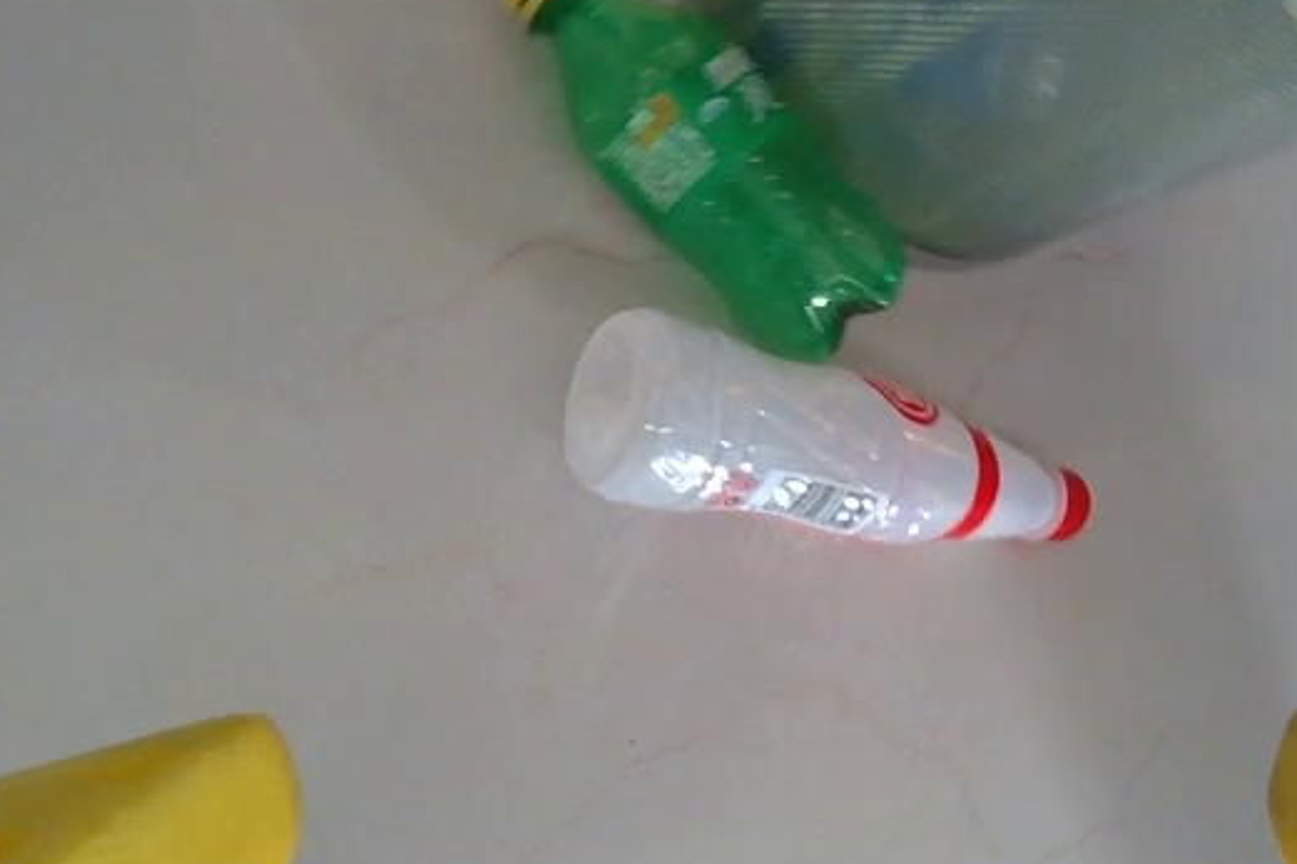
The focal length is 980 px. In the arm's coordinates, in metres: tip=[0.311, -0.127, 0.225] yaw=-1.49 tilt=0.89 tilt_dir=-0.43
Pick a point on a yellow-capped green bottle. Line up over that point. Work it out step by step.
Yellow-capped green bottle: pixel (703, 140)
Going straight down, the gripper lands at: (388, 726)
Offset right in the picture ≈ 0.065 m
Offset up in the picture ≈ 0.168 m
Picture right, in the arm's axes = (cos(yaw), sin(yaw)) = (cos(-1.49), sin(-1.49)) = (0.081, -0.997)
Picture up, in the arm's axes = (-sin(yaw), cos(yaw)) = (0.997, 0.081)
Move = offset right × picture right + offset up × picture up = 0.065 × (0.081, -0.997) + 0.168 × (0.997, 0.081) = (0.173, -0.051) m
Goal = tip + move = (0.311, -0.127) + (0.173, -0.051) = (0.484, -0.178) m
Distance to move = √(0.173² + (-0.051)²) = 0.180 m
Lined up already (within 0.02 m)? 0.180 ≥ 0.02, so no
